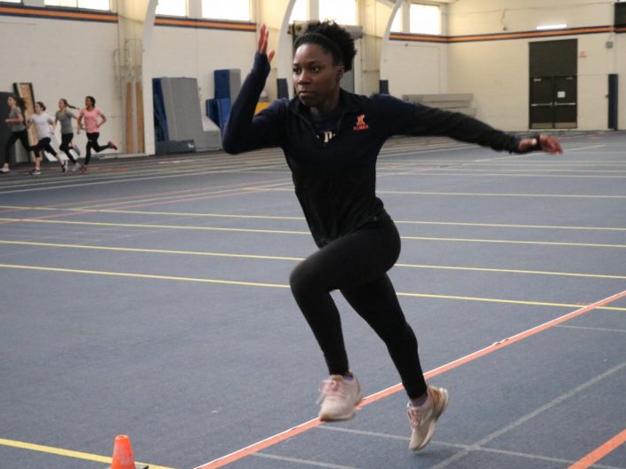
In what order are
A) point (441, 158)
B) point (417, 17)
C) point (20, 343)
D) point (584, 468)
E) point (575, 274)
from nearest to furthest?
1. point (584, 468)
2. point (20, 343)
3. point (575, 274)
4. point (441, 158)
5. point (417, 17)

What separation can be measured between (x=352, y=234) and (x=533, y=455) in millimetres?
1220

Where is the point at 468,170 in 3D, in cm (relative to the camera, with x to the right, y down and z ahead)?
(335, -139, 2081)

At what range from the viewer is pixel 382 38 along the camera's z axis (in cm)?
3860

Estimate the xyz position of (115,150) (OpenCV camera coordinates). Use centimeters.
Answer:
(-618, -263, 3026)

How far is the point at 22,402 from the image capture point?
200 inches

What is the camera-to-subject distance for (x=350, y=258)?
12.5 feet

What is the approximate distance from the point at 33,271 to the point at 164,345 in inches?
139

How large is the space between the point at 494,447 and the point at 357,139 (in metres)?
1.47

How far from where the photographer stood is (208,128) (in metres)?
32.8

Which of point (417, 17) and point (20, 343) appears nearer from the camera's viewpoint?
point (20, 343)

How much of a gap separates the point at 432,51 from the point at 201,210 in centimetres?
3034

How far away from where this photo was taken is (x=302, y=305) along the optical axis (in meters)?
3.87

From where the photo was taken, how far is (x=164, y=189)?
18053 millimetres

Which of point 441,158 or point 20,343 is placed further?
point 441,158

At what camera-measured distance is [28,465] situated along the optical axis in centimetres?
414

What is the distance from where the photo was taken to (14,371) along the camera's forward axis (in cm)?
573

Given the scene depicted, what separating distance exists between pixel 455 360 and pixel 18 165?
2273 centimetres

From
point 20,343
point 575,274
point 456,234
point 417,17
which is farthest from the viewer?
point 417,17

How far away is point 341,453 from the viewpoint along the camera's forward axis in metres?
4.20

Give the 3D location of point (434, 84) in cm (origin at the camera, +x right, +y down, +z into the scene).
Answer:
(544, -672, 4316)

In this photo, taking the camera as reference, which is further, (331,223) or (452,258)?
(452,258)

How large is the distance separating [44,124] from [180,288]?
51.2 feet
